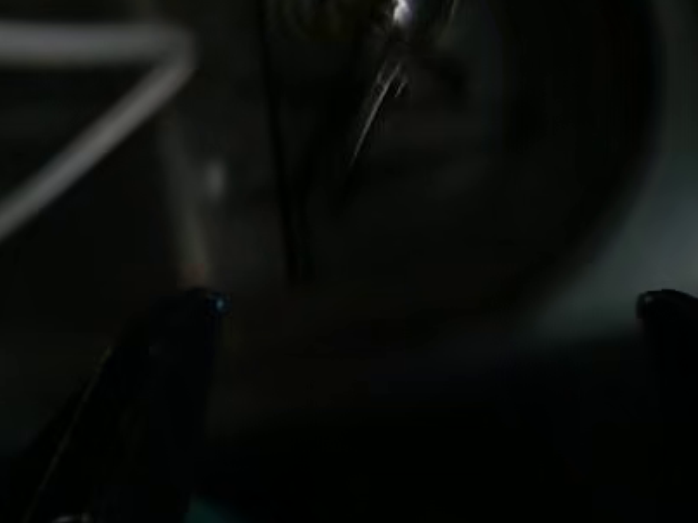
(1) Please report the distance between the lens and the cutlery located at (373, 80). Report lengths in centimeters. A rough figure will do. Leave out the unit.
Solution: 46
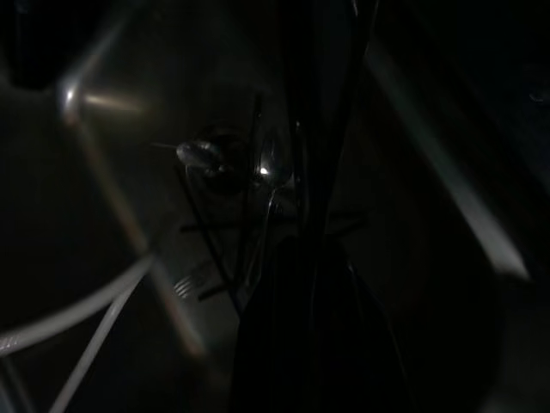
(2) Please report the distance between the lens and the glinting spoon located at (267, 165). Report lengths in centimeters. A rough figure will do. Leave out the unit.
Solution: 39
